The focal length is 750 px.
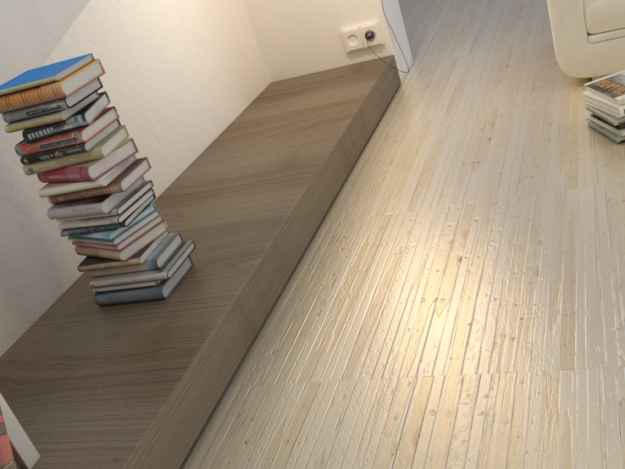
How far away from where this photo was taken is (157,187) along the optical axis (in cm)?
304

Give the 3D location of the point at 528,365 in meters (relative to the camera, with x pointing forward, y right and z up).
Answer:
(1.71, 0.50, -0.30)

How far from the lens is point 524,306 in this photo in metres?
1.92

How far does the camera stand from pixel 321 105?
348 cm

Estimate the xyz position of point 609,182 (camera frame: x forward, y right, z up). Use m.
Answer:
(2.36, 0.93, 0.16)

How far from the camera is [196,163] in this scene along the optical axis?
3.28m

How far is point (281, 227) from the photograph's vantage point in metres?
2.41

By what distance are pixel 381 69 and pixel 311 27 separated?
0.50m

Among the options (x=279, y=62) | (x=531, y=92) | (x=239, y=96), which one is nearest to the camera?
(x=531, y=92)

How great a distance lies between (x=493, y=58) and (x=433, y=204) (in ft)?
5.19

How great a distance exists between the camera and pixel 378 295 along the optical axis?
7.16 ft

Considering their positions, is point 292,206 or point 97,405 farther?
point 292,206

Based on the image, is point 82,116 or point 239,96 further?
point 239,96

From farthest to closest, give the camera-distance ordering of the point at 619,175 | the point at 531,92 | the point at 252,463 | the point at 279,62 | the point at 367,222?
the point at 279,62
the point at 531,92
the point at 367,222
the point at 619,175
the point at 252,463

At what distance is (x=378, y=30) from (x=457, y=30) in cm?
97

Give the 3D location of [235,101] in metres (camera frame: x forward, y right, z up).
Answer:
(3.75, -0.38, 0.66)

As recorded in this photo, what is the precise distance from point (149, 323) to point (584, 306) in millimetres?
1159

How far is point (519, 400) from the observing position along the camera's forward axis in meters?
1.62

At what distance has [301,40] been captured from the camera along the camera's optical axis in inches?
157

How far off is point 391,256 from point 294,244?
33cm

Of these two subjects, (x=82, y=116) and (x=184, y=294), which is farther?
(x=184, y=294)

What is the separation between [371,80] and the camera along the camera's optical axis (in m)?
3.59

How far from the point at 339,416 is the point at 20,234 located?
1212 millimetres
